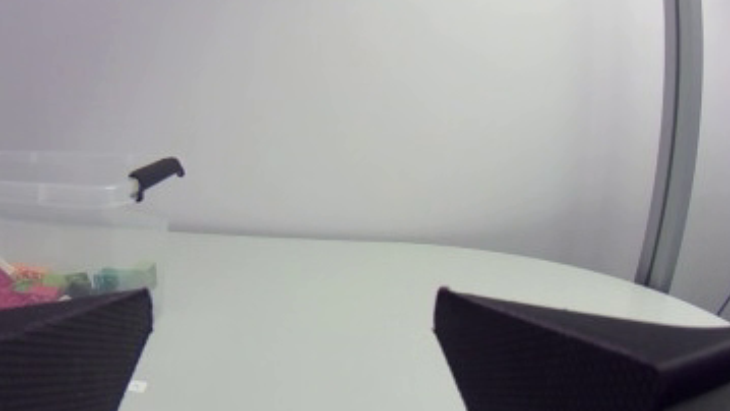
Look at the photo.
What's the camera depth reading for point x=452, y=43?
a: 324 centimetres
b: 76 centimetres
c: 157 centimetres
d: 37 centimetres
b
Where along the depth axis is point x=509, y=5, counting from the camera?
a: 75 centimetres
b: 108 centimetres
a
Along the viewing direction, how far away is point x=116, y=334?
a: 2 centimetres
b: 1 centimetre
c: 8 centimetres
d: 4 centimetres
c
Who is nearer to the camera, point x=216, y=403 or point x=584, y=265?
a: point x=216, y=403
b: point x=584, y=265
a
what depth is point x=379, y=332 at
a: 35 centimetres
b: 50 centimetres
b
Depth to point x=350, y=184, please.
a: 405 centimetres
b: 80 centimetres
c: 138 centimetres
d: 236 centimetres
b
